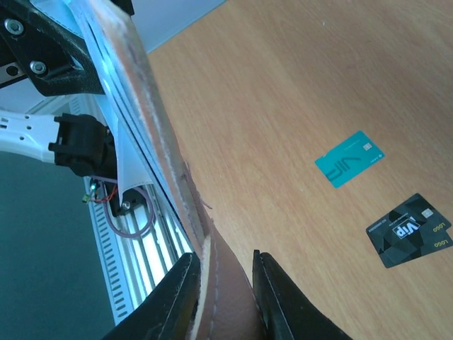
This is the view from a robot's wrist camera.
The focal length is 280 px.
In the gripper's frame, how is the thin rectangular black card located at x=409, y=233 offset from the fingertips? 24 cm right; 16 cm down; 22 cm forward.
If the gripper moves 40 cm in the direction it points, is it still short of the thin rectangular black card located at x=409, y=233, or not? No.
